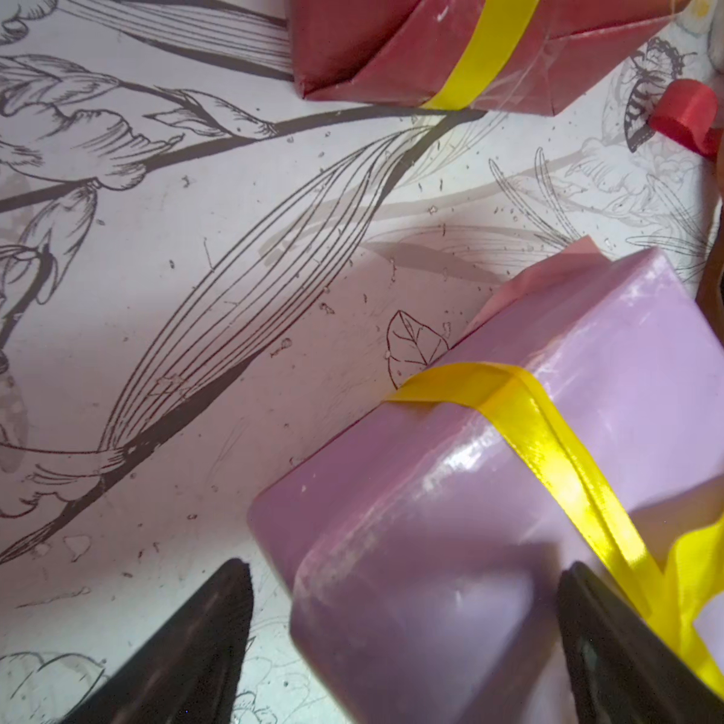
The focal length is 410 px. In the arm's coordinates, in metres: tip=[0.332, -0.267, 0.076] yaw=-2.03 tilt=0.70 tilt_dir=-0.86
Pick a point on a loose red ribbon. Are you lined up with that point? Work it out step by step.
Loose red ribbon: pixel (686, 119)
Where the gripper would land, going straight down: (406, 584)
Error right in the image ~ 0.174 m
Error up in the image ~ 0.187 m
Image right, in the arm's axes = (cos(yaw), sin(yaw)) = (cos(-2.03), sin(-2.03)) = (-0.443, -0.896)
Image up, in the arm's axes = (-sin(yaw), cos(yaw)) = (0.896, -0.443)
Move = error right * image right + error up * image up = 0.174 * (-0.443, -0.896) + 0.187 * (0.896, -0.443) = (0.090, -0.239) m
Goal = tip + move = (0.332, -0.267) + (0.090, -0.239) = (0.422, -0.506) m
Distance to move = sqrt(0.090**2 + (-0.239)**2) = 0.255 m
Lined up (within 0.02 m)? 0.255 >= 0.02, so no
